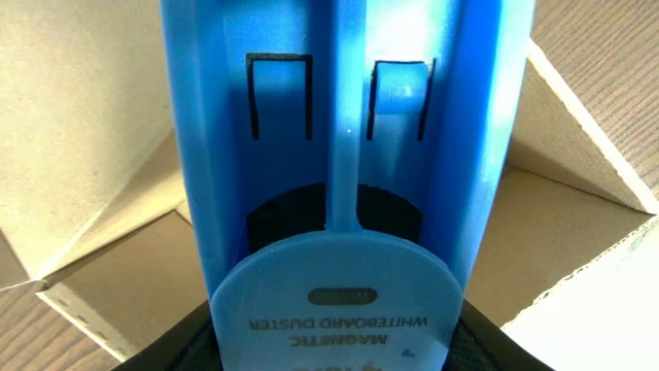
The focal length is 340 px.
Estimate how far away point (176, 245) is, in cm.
20.6
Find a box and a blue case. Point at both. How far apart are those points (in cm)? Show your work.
Box: pixel (95, 225), depth ≈ 13.0 cm
Blue case: pixel (342, 96), depth ≈ 5.4 cm
Offset across the image ≈ 9.9 cm
Depth offset = 13.0 − 5.4 = 7.6 cm
Total distance = √(offset across the image² + depth offset²) = √(9.9² + 7.6²) = 12.5 cm
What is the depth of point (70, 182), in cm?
12.2
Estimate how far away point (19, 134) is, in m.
0.123
